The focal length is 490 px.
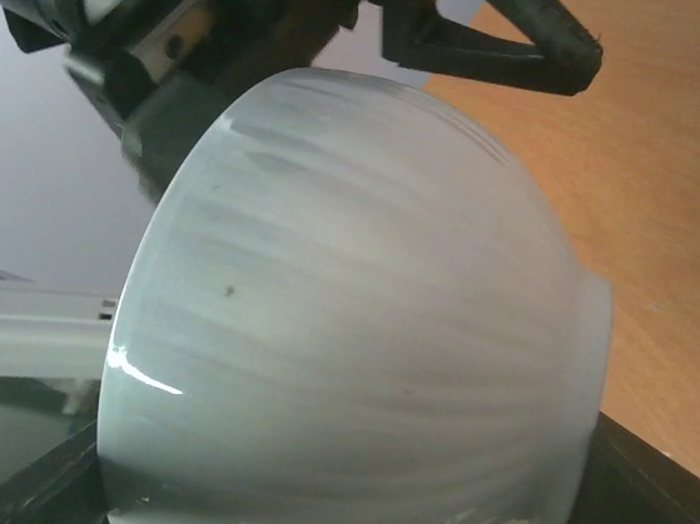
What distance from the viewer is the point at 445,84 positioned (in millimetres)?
515

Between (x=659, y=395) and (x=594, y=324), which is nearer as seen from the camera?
(x=594, y=324)

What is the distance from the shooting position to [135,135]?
3.99 inches

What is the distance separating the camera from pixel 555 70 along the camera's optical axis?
139mm

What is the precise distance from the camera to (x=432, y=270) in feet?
0.23

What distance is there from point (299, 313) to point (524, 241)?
4.0cm

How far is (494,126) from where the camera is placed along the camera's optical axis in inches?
16.76

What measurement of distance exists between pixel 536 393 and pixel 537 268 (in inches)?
0.79

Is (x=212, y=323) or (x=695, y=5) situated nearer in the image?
(x=212, y=323)

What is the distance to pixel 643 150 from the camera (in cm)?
30.4

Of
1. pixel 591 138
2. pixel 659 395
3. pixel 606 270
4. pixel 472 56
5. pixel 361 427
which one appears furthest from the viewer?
pixel 591 138

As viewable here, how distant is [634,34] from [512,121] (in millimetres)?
103

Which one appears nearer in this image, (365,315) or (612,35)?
(365,315)

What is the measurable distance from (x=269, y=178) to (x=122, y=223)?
58.1 cm

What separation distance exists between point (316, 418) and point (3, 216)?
0.62m

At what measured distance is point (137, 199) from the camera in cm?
57.4

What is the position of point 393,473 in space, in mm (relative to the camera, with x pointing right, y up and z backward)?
(6, -27, -63)

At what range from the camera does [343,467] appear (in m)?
0.07

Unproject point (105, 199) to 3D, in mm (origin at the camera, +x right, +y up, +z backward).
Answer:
(-285, 73, -567)

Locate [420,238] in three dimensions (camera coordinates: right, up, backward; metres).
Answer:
(0.010, 0.004, -0.072)

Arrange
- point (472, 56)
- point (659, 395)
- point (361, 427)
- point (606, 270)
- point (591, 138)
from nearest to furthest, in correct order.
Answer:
point (361, 427) → point (472, 56) → point (659, 395) → point (606, 270) → point (591, 138)

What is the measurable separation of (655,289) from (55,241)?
0.60 meters

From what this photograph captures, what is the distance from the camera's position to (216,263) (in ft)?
0.23
